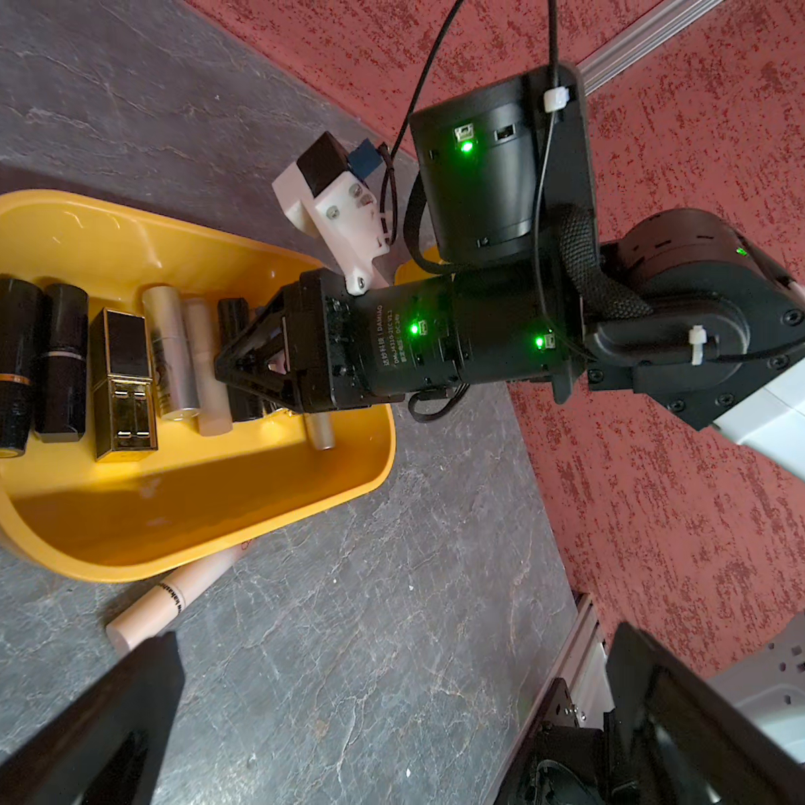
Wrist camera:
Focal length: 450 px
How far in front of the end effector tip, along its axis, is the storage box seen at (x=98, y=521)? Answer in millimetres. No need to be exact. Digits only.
118
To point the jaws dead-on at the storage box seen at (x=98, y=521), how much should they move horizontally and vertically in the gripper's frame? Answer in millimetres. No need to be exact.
152 to the left, 69 down
